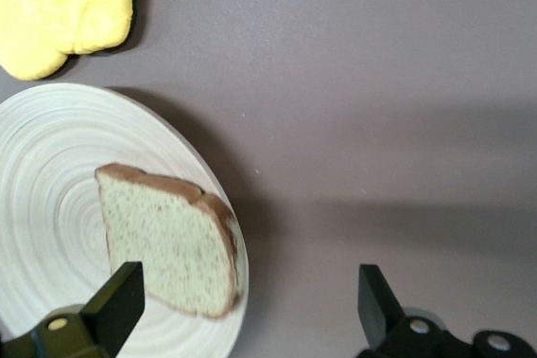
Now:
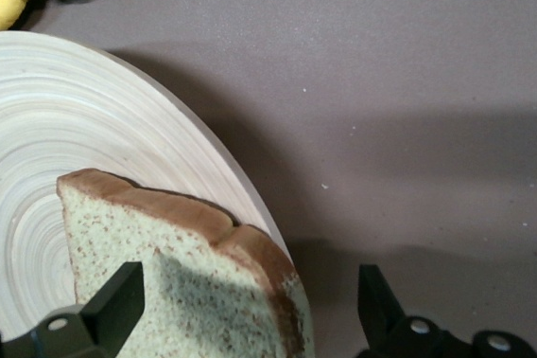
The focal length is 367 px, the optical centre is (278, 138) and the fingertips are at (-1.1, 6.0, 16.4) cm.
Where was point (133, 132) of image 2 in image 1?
[142, 141]
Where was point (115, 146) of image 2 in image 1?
[131, 149]
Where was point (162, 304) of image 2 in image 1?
[162, 238]
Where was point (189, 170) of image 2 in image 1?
[176, 163]
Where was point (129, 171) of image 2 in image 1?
[140, 164]
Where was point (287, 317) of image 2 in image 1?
[227, 236]
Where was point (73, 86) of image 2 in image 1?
[104, 114]
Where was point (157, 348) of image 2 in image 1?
[160, 265]
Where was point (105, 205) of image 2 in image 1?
[127, 184]
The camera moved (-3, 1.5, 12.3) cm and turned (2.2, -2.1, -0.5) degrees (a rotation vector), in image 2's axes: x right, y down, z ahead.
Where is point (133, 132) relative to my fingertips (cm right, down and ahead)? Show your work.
Same point in image 1: (142, 141)
Lens distortion: small
With the camera's turn undone = (142, 141) rotated by (-2.2, 2.1, 0.5) degrees = (157, 154)
Shift in x = 157 - 133 = 24 px
Pixels from centre = 157 - 278 = -121 px
Depth = (focal length * move right - pixels from centre * move ahead) / shift = (367 * (-3) - (-121) * 12.3) / 24 = (-1101 - (-1488.3)) / 24 = 387.3 / 24 = 16.1 cm
Right of the camera = (x - centre x) * depth / focal length = (133 - 278) * 16.1 / 367 = -6.4 cm
Down from the camera = (y - centre y) * depth / focal length = (132 - 138) * 16.1 / 367 = -0.3 cm
Offset = (right, down, depth) - fingertips = (-6.4, -0.3, 16.1) - (-1.1, 6.0, 16.4) = (-5.3, -6.3, -0.3) cm
Would closing now pinch that exact spot? no
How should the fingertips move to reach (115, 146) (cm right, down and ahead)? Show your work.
Same point in image 1: (131, 149)
Lens distortion: small
With the camera's turn undone = (131, 149) rotated by (-2.2, 2.1, 0.5) degrees = (146, 162)
Shift in x = 146 - 115 = 31 px
Pixels from centre = 146 - 278 = -132 px
Depth = (focal length * move right - pixels from centre * move ahead) / shift = (367 * (-3) - (-132) * 12.3) / 31 = (-1101 - (-1623.6)) / 31 = 522.6 / 31 = 16.9 cm
Right of the camera = (x - centre x) * depth / focal length = (115 - 278) * 16.9 / 367 = -7.5 cm
Down from the camera = (y - centre y) * depth / focal length = (146 - 138) * 16.9 / 367 = 0.4 cm
Offset = (right, down, depth) - fingertips = (-7.5, 0.4, 16.9) - (-1.1, 6.0, 16.4) = (-6.4, -5.6, 0.5) cm
Would closing now pinch that exact spot? no
